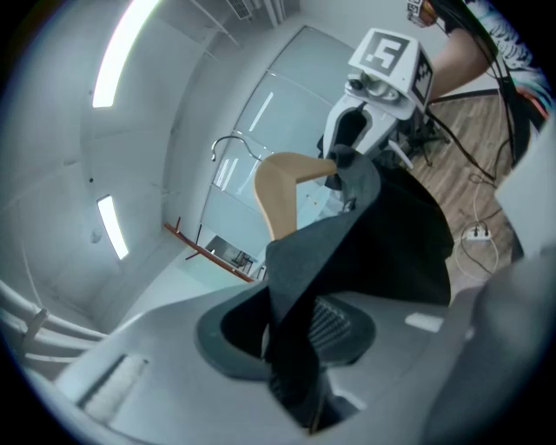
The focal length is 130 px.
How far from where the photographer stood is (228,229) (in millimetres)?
2915

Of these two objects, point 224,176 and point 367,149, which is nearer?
point 367,149

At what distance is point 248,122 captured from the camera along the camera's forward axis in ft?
5.953

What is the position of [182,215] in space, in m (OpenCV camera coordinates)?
(-2.527, -0.167, 2.923)

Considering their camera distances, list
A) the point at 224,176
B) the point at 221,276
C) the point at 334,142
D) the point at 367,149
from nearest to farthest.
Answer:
the point at 367,149 < the point at 334,142 < the point at 224,176 < the point at 221,276

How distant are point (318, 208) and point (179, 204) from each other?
321.7 cm

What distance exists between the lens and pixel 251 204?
2.529 meters

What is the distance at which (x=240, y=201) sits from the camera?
8.291 ft

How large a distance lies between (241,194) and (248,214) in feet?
1.421

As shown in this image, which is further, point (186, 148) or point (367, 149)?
point (186, 148)

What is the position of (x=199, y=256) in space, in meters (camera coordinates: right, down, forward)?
(-2.250, 0.986, 3.261)

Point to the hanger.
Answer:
(280, 187)

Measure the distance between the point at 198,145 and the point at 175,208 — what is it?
177.6 cm

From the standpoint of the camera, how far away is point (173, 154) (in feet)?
7.128

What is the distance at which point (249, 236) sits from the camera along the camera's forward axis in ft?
9.562

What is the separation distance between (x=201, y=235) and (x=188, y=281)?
51.60 inches

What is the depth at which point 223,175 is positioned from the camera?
2.315 metres

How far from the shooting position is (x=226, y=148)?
206.5cm
